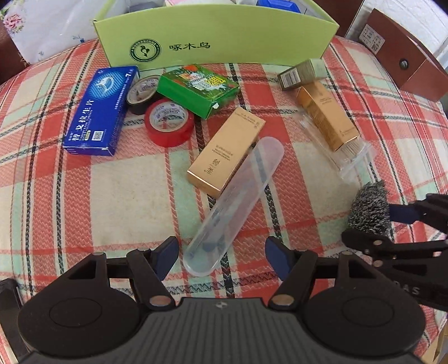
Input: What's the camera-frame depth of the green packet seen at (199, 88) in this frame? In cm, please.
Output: I'd say 17.0cm.
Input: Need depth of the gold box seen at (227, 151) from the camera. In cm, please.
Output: I'd estimate 16.6cm.
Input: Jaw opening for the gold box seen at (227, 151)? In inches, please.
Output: Around 1.3in, I'd say.
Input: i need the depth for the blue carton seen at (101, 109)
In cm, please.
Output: Around 17.3cm.
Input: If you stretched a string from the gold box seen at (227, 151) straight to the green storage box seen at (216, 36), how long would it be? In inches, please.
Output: Best guess: 5.5in.
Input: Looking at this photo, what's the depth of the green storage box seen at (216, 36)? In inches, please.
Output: Roughly 7.3in from the viewpoint.
